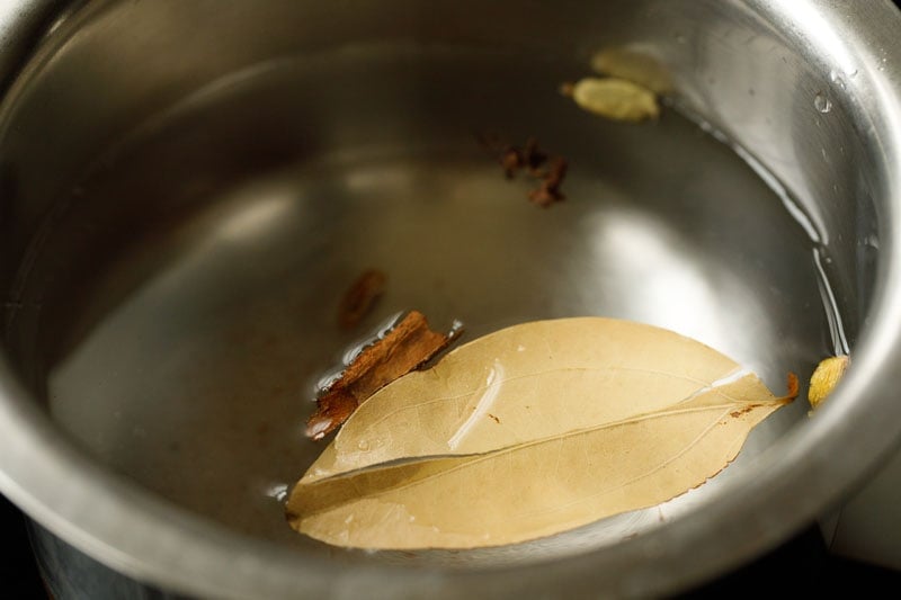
**Question:** Need depth of the brown spice piece at 376,370 from the camera.
**Answer:** ~24.2cm.

**Question:** Measured from the camera, is the point at 448,263 farther than the bay leaf?
**Answer:** Yes.

**Question:** How much distance lies between the brown spice piece at 376,370 and the bay leaf at 529,439, point to point?
**Answer:** ~3.1cm.

**Question:** What's the depth to the point at 505,359?
**Answer:** ~23.6cm.

**Question:** Need depth of the point at 261,408 from the camera.
**Answer:** ~24.7cm.

**Question:** Estimate depth: the point at 588,421.
**Answer:** ~22.7cm.

**Question:** Distance, the point at 505,359 to the point at 588,421?
**Answer:** ~1.7cm.

